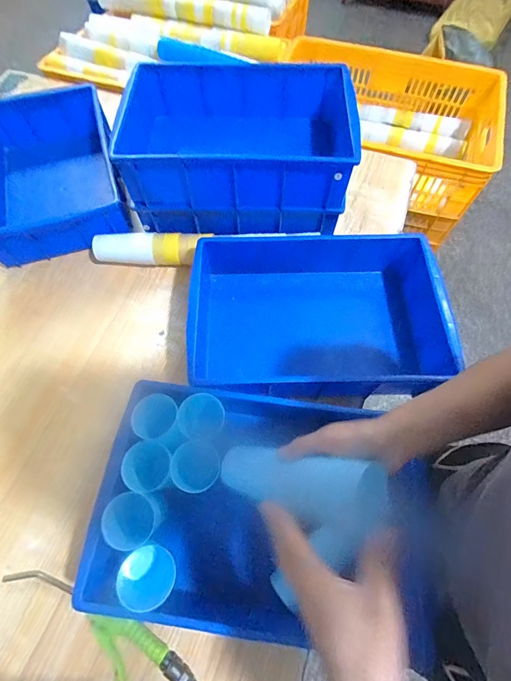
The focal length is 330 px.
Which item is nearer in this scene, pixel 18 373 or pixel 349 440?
pixel 349 440

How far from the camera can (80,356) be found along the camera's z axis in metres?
0.618

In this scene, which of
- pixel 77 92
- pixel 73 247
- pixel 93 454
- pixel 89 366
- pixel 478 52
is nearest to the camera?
pixel 93 454

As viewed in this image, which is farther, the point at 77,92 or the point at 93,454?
the point at 77,92

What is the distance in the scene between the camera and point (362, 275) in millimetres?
649

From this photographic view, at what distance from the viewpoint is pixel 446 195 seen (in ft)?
3.019

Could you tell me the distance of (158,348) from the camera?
0.625 meters

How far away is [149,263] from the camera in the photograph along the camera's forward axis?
2.234 feet

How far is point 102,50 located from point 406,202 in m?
1.007

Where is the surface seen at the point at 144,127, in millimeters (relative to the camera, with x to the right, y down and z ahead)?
(-234, -449, 706)

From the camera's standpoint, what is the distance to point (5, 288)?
69.3cm

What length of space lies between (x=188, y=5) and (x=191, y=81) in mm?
708

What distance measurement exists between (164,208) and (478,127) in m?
1.105

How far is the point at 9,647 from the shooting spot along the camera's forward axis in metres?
0.435

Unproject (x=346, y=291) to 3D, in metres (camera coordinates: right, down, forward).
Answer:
(0.176, -0.096, 0.649)

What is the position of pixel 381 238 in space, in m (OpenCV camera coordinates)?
(0.227, -0.183, 0.601)

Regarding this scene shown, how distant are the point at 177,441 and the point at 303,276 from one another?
0.385 meters

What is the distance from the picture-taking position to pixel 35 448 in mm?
553

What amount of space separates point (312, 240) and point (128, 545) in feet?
1.760

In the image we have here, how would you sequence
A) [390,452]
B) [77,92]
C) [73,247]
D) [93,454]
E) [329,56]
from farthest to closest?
[329,56] > [77,92] > [73,247] > [93,454] > [390,452]

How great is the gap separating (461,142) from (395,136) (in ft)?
0.713

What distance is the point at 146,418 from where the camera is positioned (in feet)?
1.507
